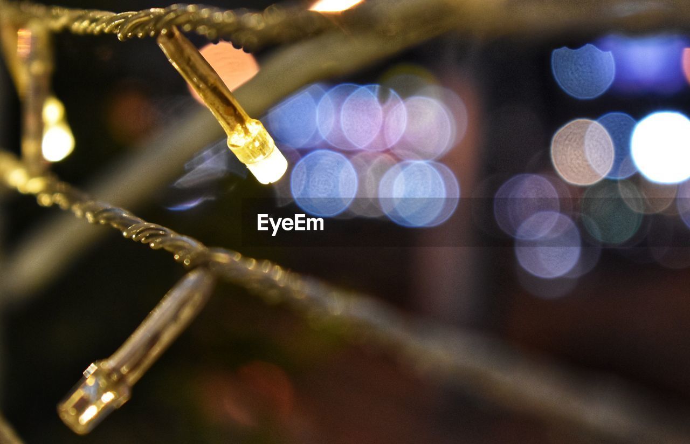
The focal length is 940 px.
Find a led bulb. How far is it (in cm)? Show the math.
Pixel: (135, 355)
Edges: (68, 425), (211, 273)
Span in the image = sqrt((211 - 68)^2 + (425 - 273)^2) = 209 px
Actual span: about 2.8 cm
Distance from the camera = focal length * actual span / span in the image = 940 * 2.8 / 209 = 12.6 cm
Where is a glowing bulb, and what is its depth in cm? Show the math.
Pixel: (226, 109)
Edges: (166, 32), (280, 178)
Span in the image = sqrt((280 - 166)^2 + (178 - 32)^2) = 185 px
Actual span: about 2.4 cm
Distance from the camera = focal length * actual span / span in the image = 940 * 2.4 / 185 = 12.2 cm
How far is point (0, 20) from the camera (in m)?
0.17
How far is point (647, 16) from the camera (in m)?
0.14
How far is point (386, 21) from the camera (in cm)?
14.3
